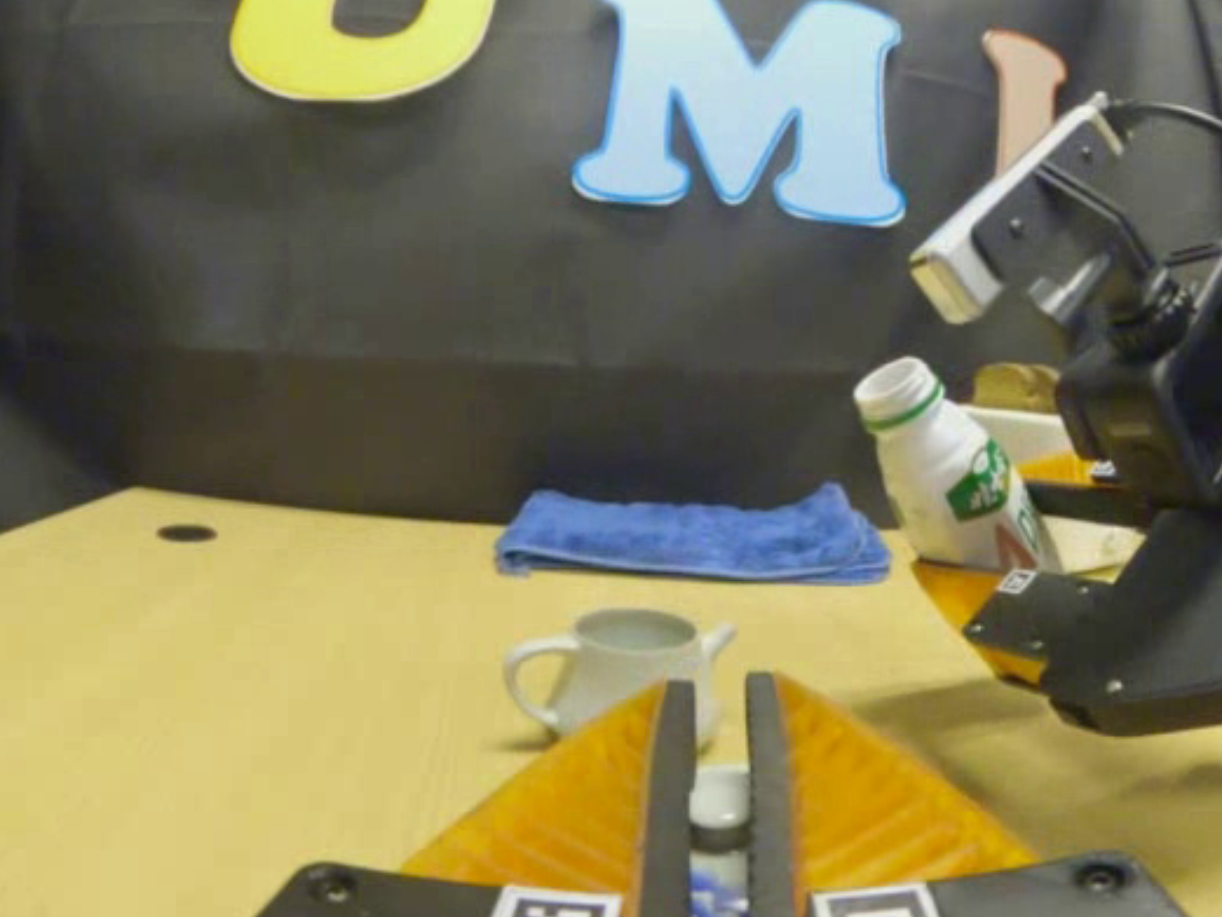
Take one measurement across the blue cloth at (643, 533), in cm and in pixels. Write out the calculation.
Real size ≈ 35.5 cm
Edge pixels: (503, 533), (876, 533)
Size in the image = 876 - 503 = 373 px
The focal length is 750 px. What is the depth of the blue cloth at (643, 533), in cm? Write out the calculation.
Depth = focal length · real size / size in the image = 750 · 35.5 / 373 = 71.4 cm
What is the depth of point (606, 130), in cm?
75.6
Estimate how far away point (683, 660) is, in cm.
33.4
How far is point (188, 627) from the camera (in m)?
0.386
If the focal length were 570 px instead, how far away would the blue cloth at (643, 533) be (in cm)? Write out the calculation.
Depth = focal length · real size / size in the image = 570 · 35.5 / 373 = 54.2 cm
